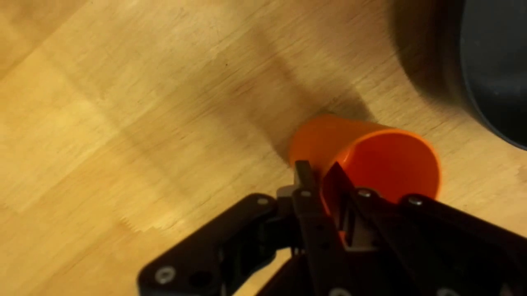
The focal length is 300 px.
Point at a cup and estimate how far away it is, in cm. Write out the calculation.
Location: (393, 160)
Endpoints: (296, 130), (441, 181)
Apparent size = √((441 − 296)² + (181 − 130)²) = 154 px
Real size ≈ 10.3 cm
Depth = focal length × real size ÷ apparent size = 300 × 10.3 ÷ 154 = 20.1 cm
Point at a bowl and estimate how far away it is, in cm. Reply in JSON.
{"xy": [498, 70], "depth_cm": 22.5}
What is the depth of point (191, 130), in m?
0.234
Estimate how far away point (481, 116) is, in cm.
17.1
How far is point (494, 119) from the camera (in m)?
0.207
